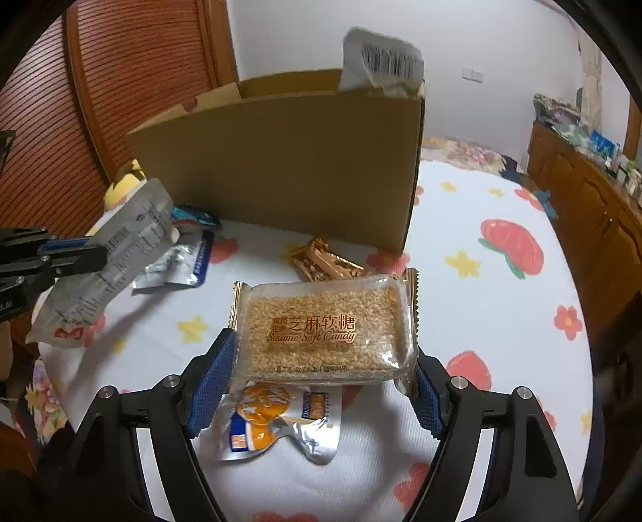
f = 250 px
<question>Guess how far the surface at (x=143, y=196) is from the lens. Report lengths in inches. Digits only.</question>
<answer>4.7</answer>
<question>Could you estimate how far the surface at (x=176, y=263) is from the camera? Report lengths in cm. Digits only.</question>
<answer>20.0</answer>
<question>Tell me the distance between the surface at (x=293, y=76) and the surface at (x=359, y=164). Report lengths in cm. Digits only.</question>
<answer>28.0</answer>
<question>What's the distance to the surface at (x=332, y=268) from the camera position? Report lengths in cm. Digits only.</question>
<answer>16.7</answer>
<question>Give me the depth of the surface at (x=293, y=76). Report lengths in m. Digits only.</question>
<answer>0.297</answer>
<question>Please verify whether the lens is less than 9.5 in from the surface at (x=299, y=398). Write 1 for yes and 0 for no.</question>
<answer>1</answer>
